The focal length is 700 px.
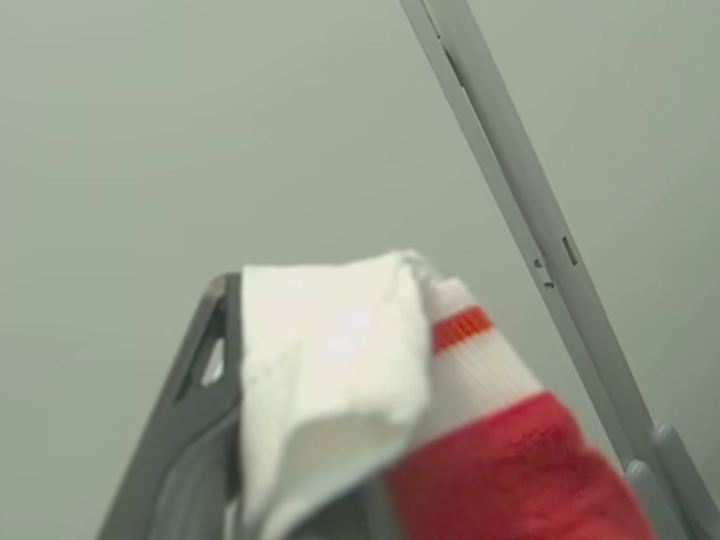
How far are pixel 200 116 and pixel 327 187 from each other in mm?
138

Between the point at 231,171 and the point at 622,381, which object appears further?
the point at 622,381

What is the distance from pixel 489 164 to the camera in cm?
76.6

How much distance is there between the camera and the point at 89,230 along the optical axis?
1.566ft

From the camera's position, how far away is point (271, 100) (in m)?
0.590

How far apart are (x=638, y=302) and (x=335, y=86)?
469mm

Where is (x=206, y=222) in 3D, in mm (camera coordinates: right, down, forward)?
(-122, -38, 542)

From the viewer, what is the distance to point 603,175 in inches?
33.81

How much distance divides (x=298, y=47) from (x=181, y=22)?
11.7cm

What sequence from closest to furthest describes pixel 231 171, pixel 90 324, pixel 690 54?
pixel 90 324, pixel 231 171, pixel 690 54

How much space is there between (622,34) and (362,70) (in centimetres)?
40.4

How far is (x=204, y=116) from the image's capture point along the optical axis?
545 mm

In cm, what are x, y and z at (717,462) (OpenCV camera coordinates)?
(44.2, 24.1, 95.0)

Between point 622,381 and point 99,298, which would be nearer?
point 99,298

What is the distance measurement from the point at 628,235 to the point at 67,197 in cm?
66.1

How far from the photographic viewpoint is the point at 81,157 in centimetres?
47.6

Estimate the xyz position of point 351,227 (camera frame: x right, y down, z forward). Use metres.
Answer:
(-0.008, -0.039, 0.641)

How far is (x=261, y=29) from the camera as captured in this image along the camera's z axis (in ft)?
1.912

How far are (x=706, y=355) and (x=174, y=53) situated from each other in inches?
30.20

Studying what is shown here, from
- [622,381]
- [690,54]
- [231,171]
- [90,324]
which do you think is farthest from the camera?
[690,54]

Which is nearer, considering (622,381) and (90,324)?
(90,324)

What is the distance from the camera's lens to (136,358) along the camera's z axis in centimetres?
49.7

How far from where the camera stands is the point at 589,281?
0.834 m
